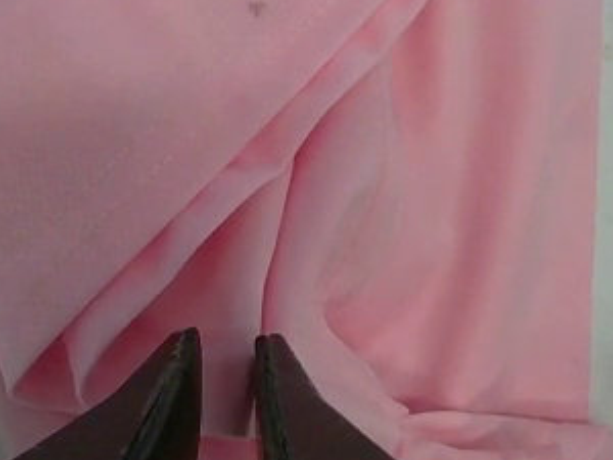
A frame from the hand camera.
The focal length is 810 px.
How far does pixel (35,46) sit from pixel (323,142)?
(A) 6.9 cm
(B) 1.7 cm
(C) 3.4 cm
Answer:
A
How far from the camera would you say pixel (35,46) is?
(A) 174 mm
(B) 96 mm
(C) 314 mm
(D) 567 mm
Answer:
A
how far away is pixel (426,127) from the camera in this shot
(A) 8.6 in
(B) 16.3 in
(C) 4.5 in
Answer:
A
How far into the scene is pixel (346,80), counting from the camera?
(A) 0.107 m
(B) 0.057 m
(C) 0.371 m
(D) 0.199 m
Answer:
D
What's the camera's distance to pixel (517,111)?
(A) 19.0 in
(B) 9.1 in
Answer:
B
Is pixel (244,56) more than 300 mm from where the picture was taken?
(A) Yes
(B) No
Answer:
B
